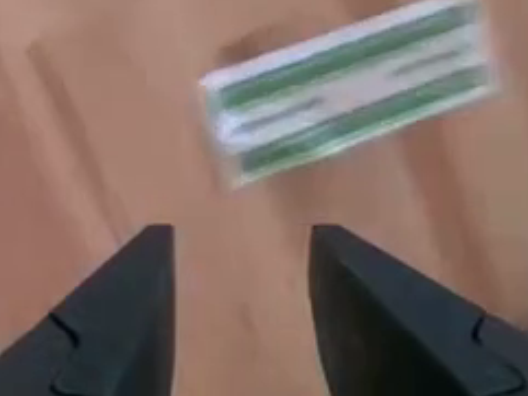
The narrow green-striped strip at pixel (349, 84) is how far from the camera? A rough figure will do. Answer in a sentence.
It's about 9 inches away.
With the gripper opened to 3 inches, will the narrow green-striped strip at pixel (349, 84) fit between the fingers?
Yes
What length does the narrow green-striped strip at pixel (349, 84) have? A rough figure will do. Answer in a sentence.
It comes to about 4 inches.
